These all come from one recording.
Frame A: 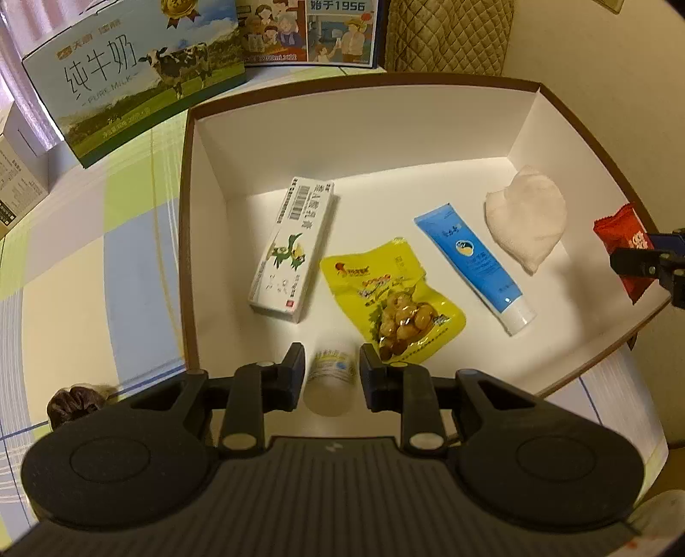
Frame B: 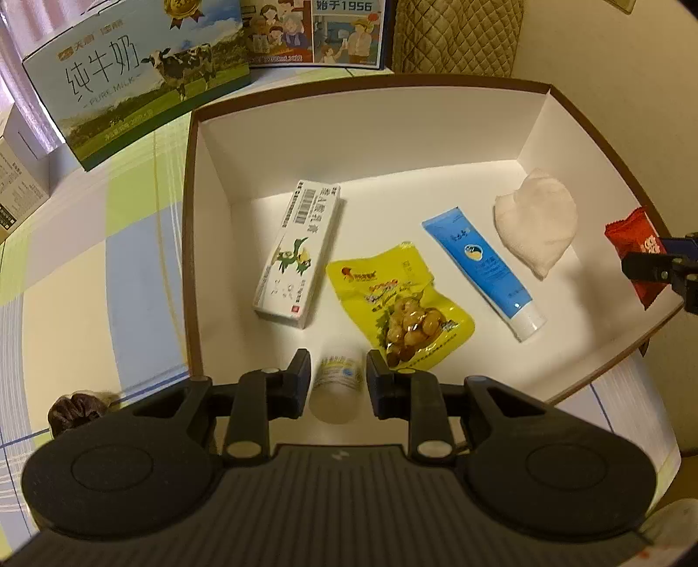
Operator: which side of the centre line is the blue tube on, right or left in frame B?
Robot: Right
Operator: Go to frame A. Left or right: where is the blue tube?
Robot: Right
